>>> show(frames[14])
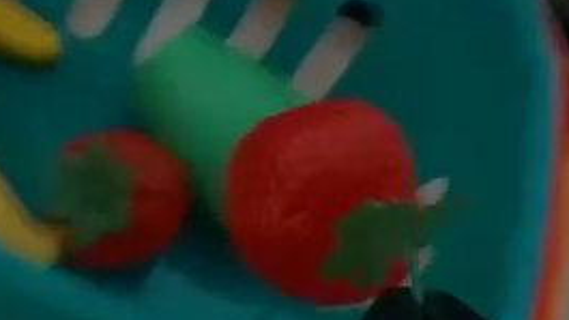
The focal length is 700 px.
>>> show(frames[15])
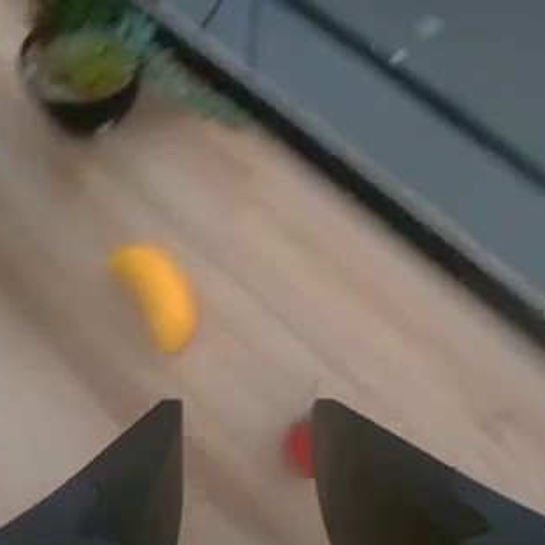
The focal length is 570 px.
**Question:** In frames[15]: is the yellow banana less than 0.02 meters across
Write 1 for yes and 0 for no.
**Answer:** 0

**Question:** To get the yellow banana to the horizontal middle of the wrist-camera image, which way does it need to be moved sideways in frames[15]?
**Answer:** right

